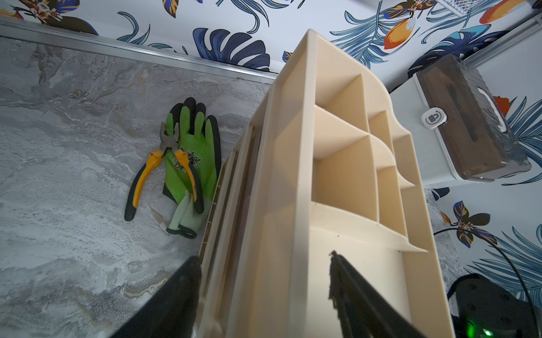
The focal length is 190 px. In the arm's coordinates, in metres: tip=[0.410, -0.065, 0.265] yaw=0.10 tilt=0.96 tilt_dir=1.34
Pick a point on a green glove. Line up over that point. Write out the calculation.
Green glove: at (198, 130)
Going straight down, the gripper lands at: (267, 266)
Gap right in the image ~ -0.034 m
Gap up in the image ~ 0.201 m
Image right, in the arm's axes = (cos(yaw), sin(yaw)) = (cos(0.10), sin(0.10)) = (0.995, 0.100)
Image up, in the arm's axes = (-sin(yaw), cos(yaw)) = (-0.100, 0.995)
Move = gap right * image right + gap up * image up = -0.034 * (0.995, 0.100) + 0.201 * (-0.100, 0.995) = (-0.054, 0.197) m
Target = tip + move = (0.410, -0.065) + (-0.054, 0.197) = (0.356, 0.132) m
Length of the move = sqrt((-0.054)**2 + 0.197**2) = 0.204 m
Lined up before the move (within 0.02 m)? 0.204 >= 0.02, so no
